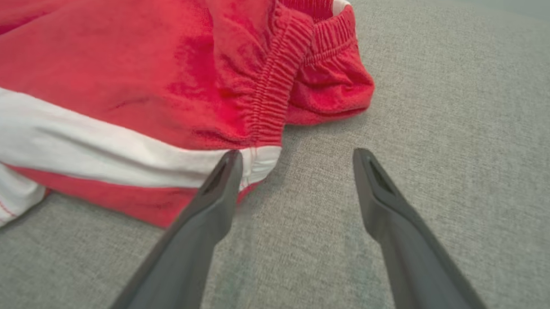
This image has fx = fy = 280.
the point at (356, 106) camera distance:
148 millimetres
the point at (148, 186) z distance from camera:
122 millimetres
the point at (173, 202) depth:
122 millimetres
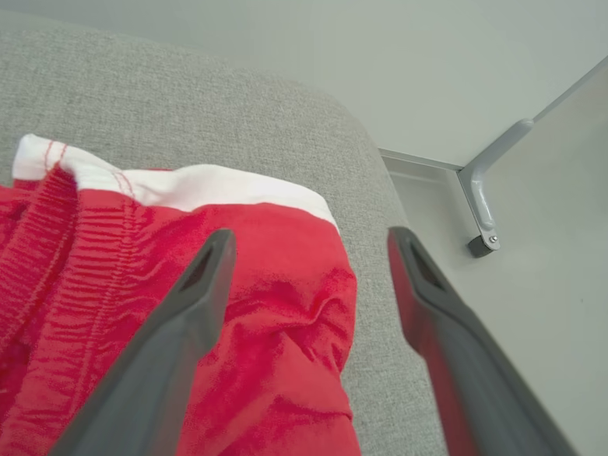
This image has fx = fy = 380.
the point at (383, 110) camera distance:
665 millimetres
the point at (5, 30) z distance from camera:
192 millimetres
the point at (472, 363) depth:
70 millimetres
